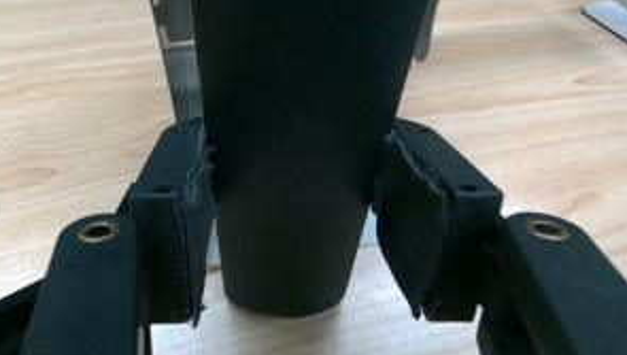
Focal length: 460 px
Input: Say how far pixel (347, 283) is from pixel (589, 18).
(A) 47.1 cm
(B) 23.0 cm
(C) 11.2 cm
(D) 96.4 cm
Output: (B) 23.0 cm
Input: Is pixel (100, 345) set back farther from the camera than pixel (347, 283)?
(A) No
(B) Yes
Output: (A) No
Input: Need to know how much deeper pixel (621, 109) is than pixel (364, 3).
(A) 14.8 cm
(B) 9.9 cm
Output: (A) 14.8 cm
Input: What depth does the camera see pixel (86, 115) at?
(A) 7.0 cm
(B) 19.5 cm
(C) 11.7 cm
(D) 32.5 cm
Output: (B) 19.5 cm
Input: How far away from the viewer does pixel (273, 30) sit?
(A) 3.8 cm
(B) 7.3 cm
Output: (B) 7.3 cm
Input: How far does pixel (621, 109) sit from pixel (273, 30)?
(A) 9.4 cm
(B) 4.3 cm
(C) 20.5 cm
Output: (C) 20.5 cm
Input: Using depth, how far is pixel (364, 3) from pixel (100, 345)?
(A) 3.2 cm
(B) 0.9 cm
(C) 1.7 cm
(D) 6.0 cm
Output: (D) 6.0 cm
